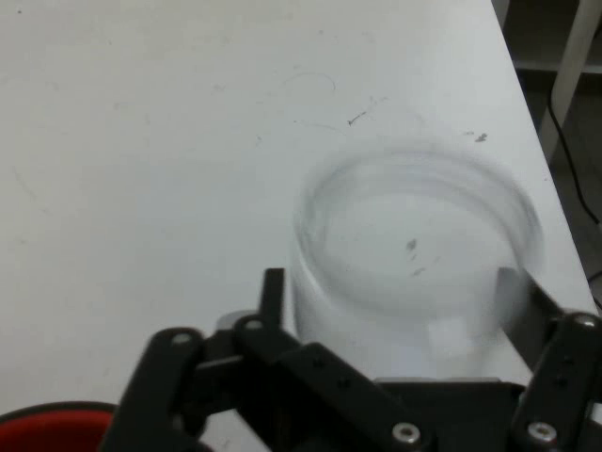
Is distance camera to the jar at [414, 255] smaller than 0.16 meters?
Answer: Nope
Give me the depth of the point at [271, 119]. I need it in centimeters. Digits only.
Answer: 45.8
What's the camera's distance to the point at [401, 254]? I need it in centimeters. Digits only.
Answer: 36.2
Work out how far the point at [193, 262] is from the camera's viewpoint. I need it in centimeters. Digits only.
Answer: 36.3
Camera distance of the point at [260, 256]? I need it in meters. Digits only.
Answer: 0.364
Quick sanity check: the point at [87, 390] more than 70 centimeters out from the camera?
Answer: Nope
